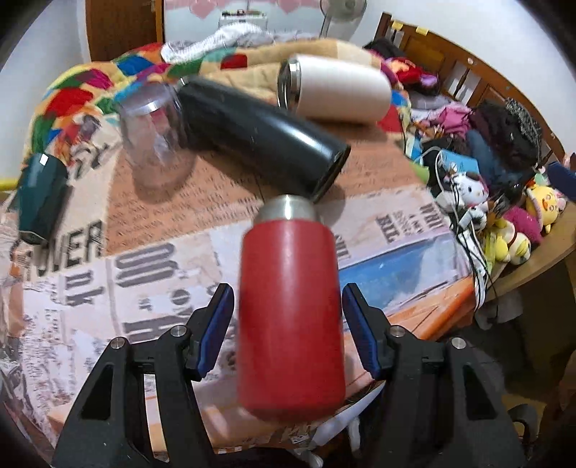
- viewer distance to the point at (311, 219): 12.8cm.
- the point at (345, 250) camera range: 18.2cm.
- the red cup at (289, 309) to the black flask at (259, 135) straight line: 12.9cm.
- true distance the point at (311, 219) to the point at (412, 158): 66.5cm.
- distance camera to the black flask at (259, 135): 16.0cm.
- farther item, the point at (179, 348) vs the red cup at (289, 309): The red cup at (289, 309).
